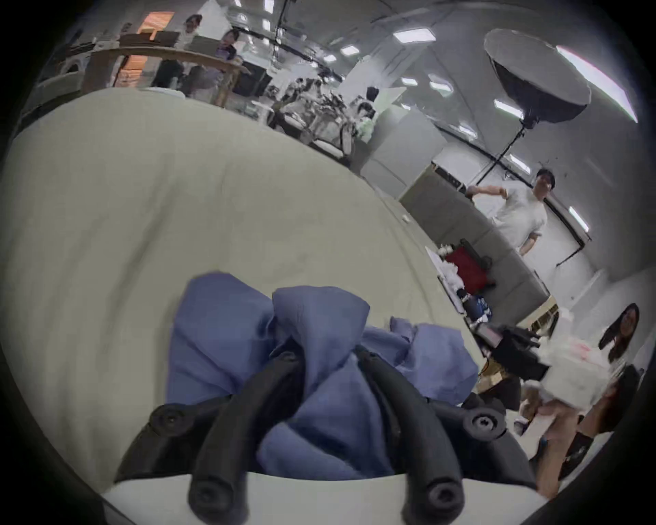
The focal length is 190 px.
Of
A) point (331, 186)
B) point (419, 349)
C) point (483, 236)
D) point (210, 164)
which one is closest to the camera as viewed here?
point (419, 349)

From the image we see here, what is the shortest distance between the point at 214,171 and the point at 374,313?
1.146ft

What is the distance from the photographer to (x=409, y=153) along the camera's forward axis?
286.0cm

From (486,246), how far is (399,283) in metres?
0.794

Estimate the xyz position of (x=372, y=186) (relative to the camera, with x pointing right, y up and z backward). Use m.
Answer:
(0.256, 0.444, -1.057)

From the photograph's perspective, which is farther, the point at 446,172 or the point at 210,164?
the point at 446,172

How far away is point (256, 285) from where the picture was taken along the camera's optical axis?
18.8 cm

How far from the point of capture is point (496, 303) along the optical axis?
0.708 m

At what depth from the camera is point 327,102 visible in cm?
249.0

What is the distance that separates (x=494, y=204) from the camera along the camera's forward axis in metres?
4.498

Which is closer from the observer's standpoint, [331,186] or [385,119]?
[331,186]

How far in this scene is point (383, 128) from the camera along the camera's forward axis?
9.248 ft

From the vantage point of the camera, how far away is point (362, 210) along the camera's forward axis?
0.585 meters

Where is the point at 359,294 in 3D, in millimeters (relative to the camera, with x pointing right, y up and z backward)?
(45, -45, -281)

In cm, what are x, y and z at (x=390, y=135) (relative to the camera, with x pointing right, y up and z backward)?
(99.8, 206.9, -261.9)

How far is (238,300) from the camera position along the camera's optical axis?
0.130m

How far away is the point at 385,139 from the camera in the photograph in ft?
8.771

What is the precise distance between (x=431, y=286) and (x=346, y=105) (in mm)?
2750

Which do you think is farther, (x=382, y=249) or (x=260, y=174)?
(x=382, y=249)

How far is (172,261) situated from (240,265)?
0.071 metres

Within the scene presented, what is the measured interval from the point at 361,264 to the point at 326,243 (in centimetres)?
7.6

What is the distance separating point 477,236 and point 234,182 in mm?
1112

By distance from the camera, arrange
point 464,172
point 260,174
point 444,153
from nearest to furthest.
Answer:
1. point 260,174
2. point 464,172
3. point 444,153
